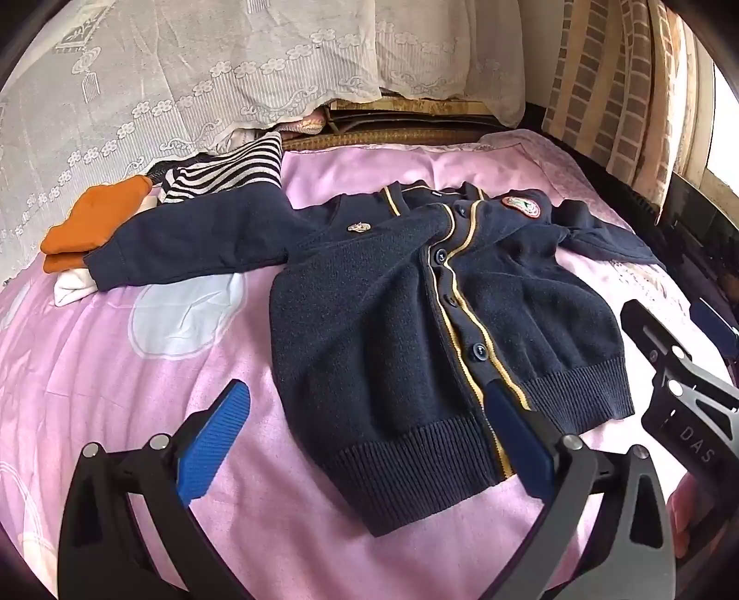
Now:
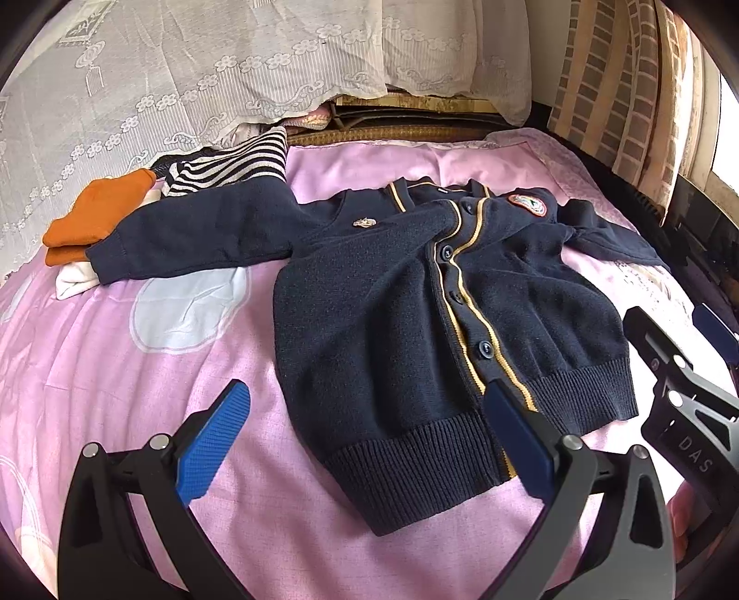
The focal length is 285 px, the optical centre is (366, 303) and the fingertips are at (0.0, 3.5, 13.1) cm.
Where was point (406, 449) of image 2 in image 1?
[402, 451]
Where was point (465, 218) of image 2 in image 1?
[458, 221]
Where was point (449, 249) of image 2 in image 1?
[443, 253]
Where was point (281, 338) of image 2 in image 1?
[278, 343]
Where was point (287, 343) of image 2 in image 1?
[284, 348]
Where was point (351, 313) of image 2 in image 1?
[346, 317]
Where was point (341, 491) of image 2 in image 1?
[339, 493]
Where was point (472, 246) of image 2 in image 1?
[466, 249]
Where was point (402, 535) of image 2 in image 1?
[400, 535]
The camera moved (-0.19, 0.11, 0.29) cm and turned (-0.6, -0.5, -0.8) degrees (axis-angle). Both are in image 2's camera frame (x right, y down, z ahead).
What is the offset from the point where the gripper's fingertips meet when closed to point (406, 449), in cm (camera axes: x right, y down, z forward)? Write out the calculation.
Same point in image 1: (402, 451)
Lens distortion: too large to triangulate
Estimated depth ≈ 14.7 cm
Right of the camera ≈ 2.3 cm
Down from the camera ≈ 8.4 cm
From the fingertips = (right, down, depth) − fingertips = (2.3, 8.4, 14.7) − (0.0, 3.5, 13.1) = (2.3, 4.9, 1.6) cm
If I closed now, would that point be between the fingertips? no
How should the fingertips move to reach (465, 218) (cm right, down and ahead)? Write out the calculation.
Same point in image 1: (458, 221)
Lens distortion: small
Without the rotation = (458, 221) rotated by (0.6, 0.5, 0.8) degrees = (462, 219)
Disparity in x = 462 − 465 = -3 px, too small to triangulate
Estimated depth ≈ 23.9 cm
Right of the camera ≈ 9.0 cm
Down from the camera ≈ -7.7 cm
From the fingertips = (right, down, depth) − fingertips = (9.0, -7.7, 23.9) − (0.0, 3.5, 13.1) = (9.0, -11.2, 10.8) cm
If I closed now, would that point be between the fingertips? no
